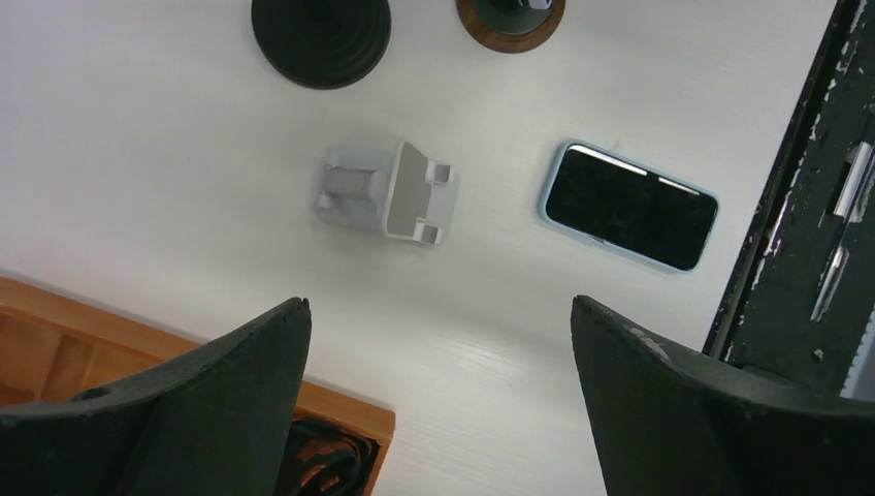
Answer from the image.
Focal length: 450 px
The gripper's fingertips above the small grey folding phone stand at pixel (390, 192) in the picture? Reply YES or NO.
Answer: NO
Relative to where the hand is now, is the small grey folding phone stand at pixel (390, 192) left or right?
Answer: left
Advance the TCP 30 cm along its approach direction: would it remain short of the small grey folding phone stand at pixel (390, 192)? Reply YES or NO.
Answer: NO
